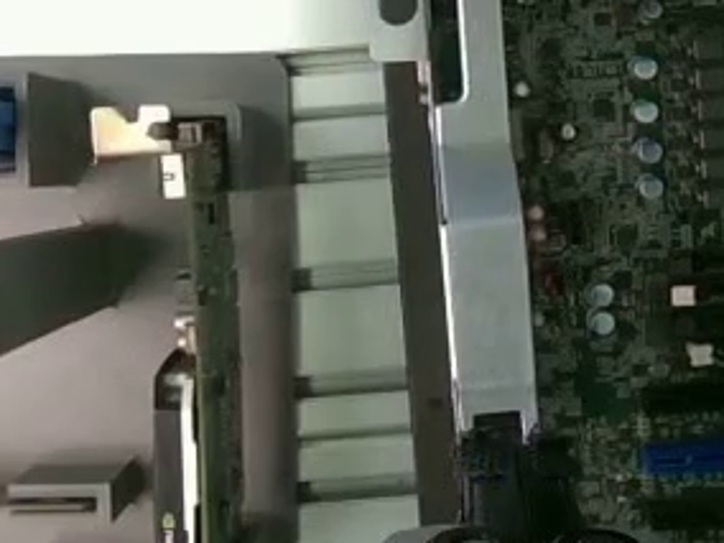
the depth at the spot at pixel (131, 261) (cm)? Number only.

37.6

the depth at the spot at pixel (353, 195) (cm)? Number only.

37.3

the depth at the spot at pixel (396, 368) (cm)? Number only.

38.0

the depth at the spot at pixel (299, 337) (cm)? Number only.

38.2

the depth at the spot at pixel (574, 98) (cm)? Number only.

34.1

